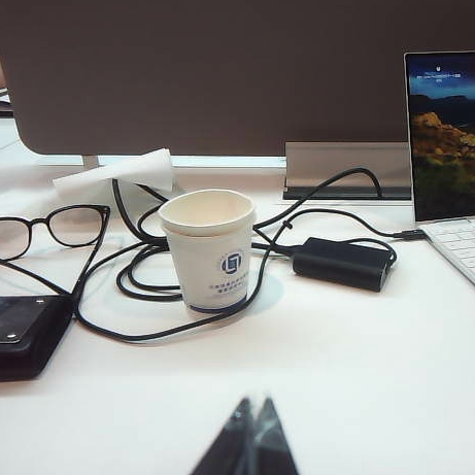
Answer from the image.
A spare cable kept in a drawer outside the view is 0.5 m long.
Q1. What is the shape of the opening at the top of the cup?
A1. The opening at the top of the cup is round.

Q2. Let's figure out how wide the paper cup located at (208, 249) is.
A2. About 2.5 in, judging by the image.

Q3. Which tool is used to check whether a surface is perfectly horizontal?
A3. A spirit level

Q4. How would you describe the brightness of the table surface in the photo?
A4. The table surface is brightly lit and appears nearly white.

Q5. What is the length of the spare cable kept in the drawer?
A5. 0.5 m

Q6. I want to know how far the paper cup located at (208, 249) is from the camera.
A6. Roughly 14.0 in.

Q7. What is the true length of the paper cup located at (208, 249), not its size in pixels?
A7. That's around 3.9 in.

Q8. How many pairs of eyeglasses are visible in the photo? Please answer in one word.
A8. One

